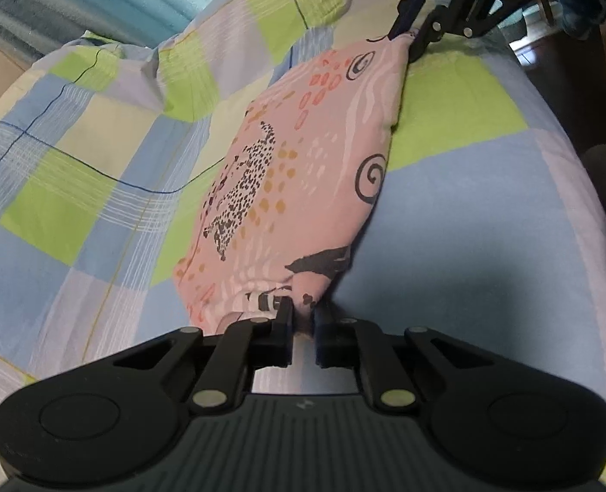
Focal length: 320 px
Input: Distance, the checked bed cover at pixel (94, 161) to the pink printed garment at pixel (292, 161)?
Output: That's roughly 44 centimeters.
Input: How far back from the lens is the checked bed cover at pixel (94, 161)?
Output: About 46 centimeters.
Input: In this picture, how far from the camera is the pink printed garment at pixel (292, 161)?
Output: Roughly 22 centimeters.
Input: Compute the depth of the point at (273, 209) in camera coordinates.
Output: It's about 21 centimeters away.
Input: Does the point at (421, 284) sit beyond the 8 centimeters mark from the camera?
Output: yep
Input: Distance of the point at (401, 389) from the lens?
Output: Depth: 6 centimeters.
